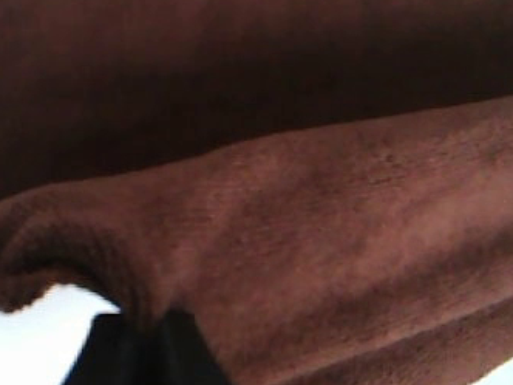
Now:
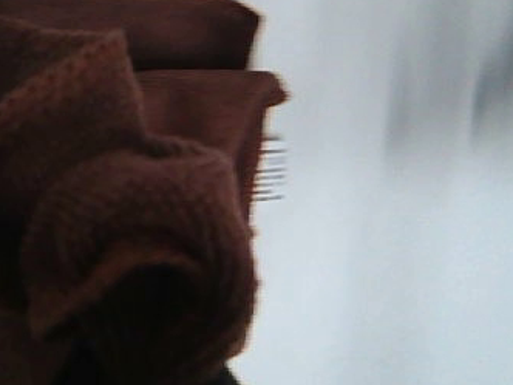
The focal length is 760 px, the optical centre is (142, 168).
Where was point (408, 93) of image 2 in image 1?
out of view
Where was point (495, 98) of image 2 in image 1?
out of view
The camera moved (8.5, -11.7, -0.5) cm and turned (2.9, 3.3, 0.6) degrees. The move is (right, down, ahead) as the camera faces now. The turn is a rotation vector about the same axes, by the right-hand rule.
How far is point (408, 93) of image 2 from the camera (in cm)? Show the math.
Same point in image 1: out of view, so can't triangulate
Depth ≈ 33.2 cm
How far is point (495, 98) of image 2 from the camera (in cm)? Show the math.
Same point in image 1: out of view, so can't triangulate
Depth ≈ 36.9 cm
